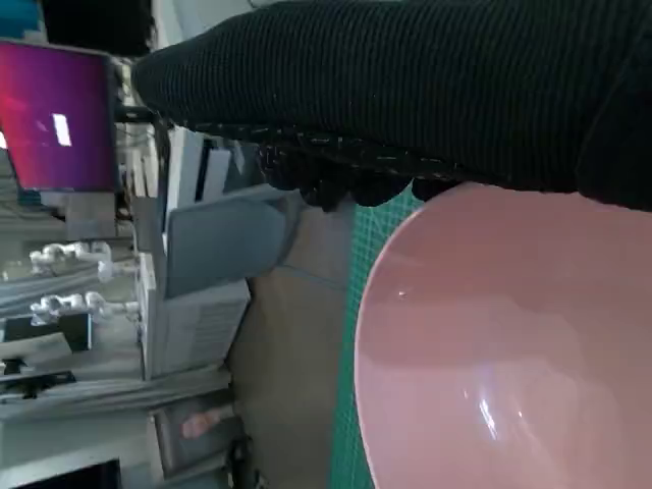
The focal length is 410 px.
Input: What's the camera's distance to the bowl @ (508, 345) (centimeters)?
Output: 14.9
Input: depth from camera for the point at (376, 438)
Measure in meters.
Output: 0.153
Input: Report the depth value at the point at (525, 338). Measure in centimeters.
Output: 14.6
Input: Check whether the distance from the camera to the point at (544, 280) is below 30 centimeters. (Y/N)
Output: Y
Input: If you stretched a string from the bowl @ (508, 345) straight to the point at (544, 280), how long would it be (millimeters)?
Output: 30
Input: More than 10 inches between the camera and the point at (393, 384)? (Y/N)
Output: N
